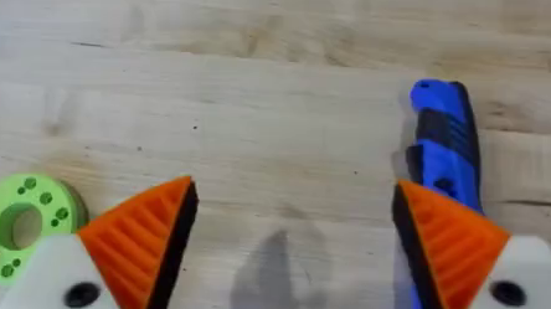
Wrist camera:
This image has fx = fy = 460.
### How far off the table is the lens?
356 mm

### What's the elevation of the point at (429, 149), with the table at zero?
34 mm

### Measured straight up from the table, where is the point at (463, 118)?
36 mm

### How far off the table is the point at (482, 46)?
0 mm

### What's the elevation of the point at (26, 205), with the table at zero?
15 mm

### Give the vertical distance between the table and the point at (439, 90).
36 mm

